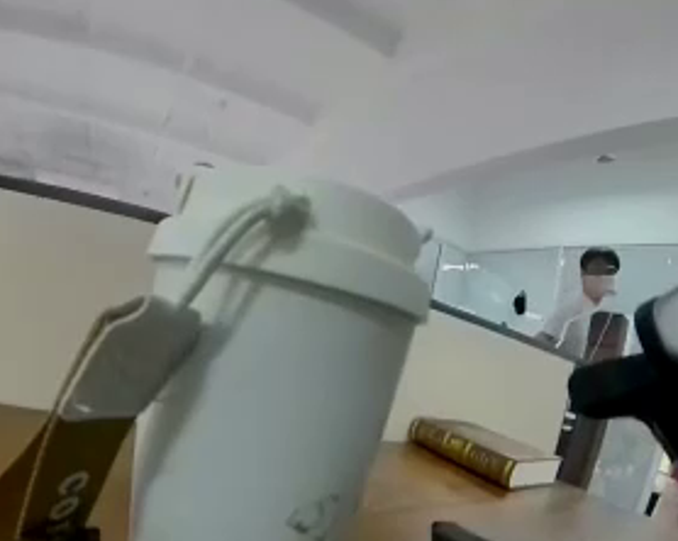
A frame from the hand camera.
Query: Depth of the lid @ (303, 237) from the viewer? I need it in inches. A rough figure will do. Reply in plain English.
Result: 3 inches from the camera.
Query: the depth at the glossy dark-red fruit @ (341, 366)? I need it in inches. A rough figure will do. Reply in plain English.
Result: I can't find the glossy dark-red fruit in this picture.
